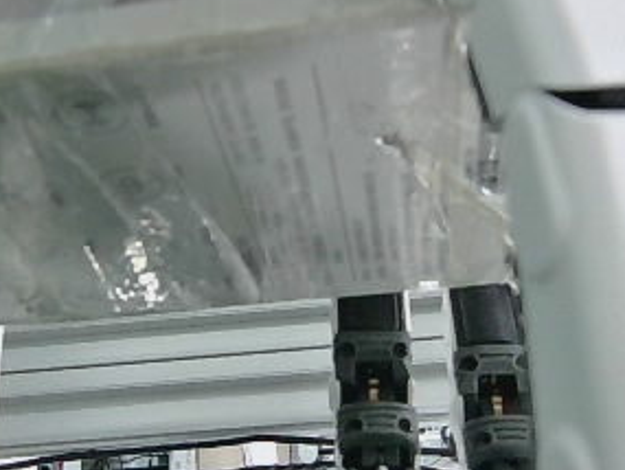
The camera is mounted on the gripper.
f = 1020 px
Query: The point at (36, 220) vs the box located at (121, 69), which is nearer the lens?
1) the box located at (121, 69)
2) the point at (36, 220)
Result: 1
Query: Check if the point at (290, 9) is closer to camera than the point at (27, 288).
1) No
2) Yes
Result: 2
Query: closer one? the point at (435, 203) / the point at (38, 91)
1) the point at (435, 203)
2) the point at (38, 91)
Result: 2
